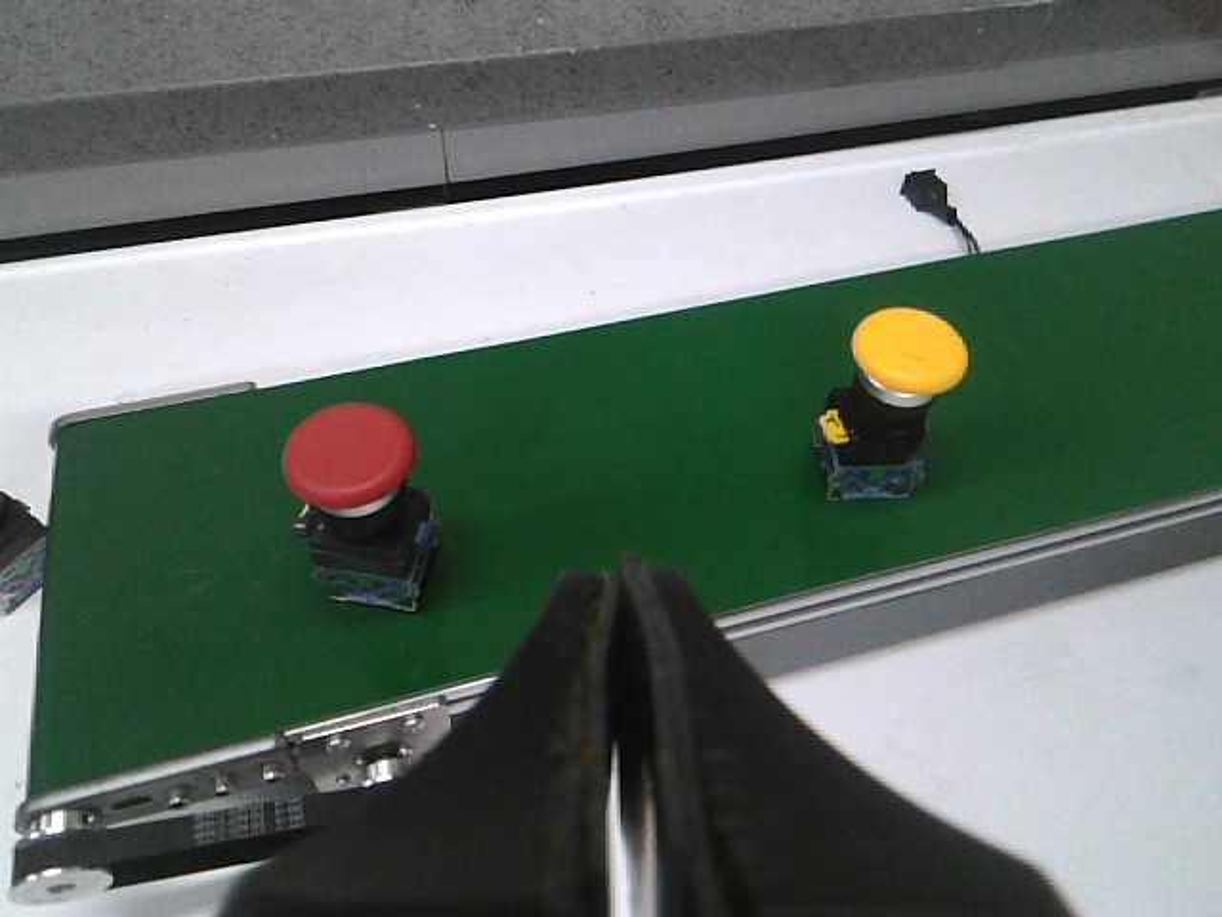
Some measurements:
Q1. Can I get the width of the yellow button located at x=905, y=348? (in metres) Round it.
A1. About 0.04 m

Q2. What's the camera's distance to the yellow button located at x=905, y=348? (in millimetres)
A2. About 324 mm

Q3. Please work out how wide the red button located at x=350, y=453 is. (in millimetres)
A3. About 38 mm

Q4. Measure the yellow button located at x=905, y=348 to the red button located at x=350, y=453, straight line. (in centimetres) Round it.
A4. About 19 cm

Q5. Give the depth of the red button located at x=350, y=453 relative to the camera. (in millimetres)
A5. About 284 mm

